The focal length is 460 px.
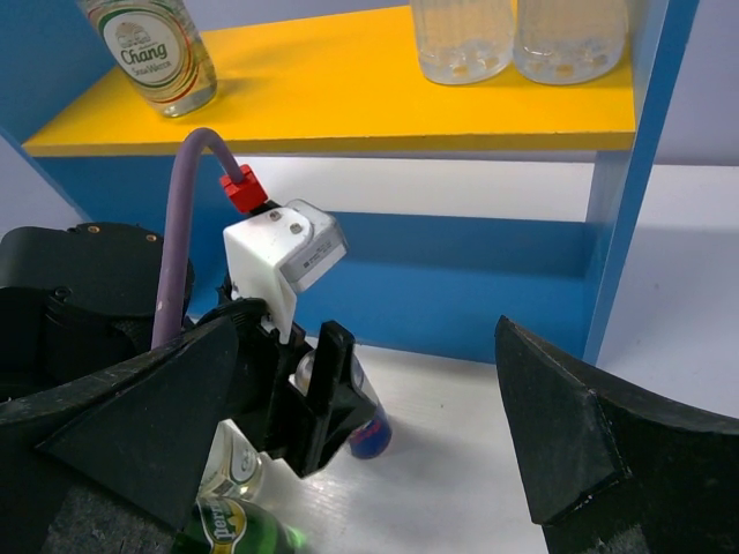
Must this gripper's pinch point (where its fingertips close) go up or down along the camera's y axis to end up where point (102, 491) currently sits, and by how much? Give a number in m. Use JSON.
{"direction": "down", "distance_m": 0.021}

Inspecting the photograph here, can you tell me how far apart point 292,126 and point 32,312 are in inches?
8.08

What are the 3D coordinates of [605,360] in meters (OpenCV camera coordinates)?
(0.222, 0.084, 0.441)

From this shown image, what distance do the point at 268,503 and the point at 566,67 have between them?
0.434 m

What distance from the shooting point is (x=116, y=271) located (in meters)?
0.175

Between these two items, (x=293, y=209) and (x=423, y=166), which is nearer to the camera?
(x=293, y=209)

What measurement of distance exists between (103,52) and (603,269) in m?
0.524

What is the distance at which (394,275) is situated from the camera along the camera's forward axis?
561 millimetres

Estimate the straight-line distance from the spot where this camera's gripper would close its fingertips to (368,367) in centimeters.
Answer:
35.6

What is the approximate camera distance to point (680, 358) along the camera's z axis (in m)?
0.425

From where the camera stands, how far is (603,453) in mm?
75

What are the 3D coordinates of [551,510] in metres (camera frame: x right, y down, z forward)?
(0.038, 0.052, 0.098)

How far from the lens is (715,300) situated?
0.454 metres

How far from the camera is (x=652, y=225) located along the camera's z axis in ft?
1.736

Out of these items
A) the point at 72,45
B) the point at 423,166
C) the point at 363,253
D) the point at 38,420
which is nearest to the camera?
the point at 38,420

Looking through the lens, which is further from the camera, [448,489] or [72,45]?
[72,45]

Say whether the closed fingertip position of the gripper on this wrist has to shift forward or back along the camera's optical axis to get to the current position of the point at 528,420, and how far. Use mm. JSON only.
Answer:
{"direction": "back", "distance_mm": 35}

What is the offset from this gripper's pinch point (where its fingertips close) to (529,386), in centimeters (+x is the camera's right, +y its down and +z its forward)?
(4.3, 1.0, -3.6)

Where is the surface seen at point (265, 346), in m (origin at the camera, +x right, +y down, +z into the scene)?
(-0.064, 0.041, 0.257)

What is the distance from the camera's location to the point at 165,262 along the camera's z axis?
171mm

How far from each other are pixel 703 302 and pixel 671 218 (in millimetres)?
122

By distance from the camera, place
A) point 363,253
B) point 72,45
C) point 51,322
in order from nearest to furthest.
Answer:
point 51,322, point 72,45, point 363,253

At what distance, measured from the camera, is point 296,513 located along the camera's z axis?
41.6cm

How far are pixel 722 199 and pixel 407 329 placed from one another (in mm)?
407

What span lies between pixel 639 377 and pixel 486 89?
12.16 inches

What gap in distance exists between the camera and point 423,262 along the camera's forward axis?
1.847ft

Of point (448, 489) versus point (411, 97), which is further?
point (448, 489)
